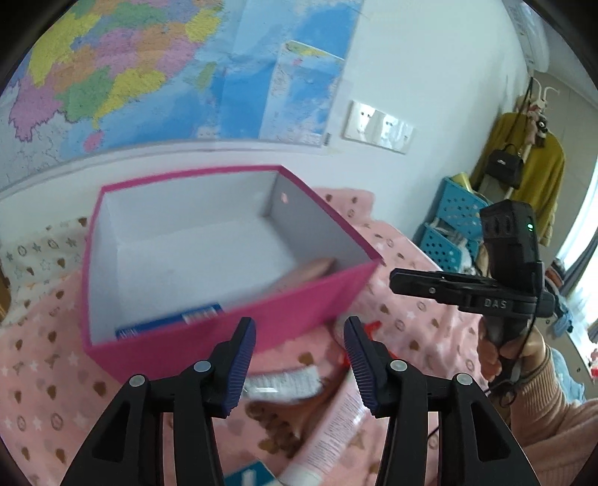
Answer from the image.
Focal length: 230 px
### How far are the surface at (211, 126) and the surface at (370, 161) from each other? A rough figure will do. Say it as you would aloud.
thirty-seven centimetres

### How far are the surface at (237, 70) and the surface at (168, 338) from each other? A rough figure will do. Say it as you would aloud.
thirty-five centimetres

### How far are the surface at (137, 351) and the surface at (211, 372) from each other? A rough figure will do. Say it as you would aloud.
nine centimetres

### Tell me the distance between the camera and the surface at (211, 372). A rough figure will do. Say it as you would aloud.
seven centimetres

